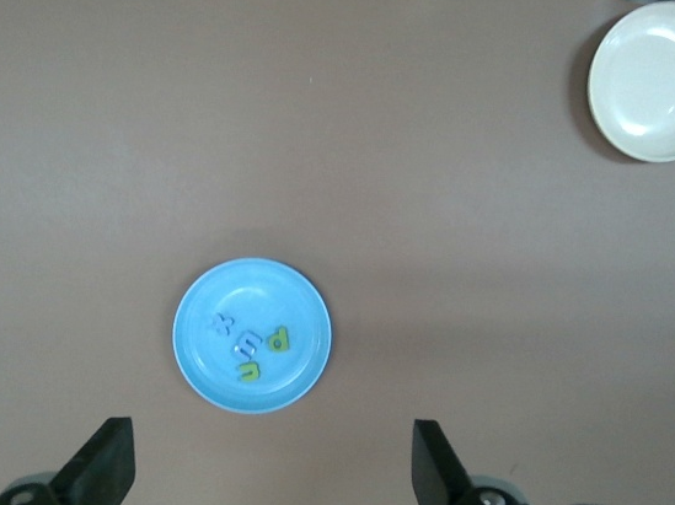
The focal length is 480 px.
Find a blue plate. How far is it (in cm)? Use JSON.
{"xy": [253, 323], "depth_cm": 62.3}
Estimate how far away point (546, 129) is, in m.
0.634
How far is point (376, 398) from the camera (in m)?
0.647
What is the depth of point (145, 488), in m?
0.638
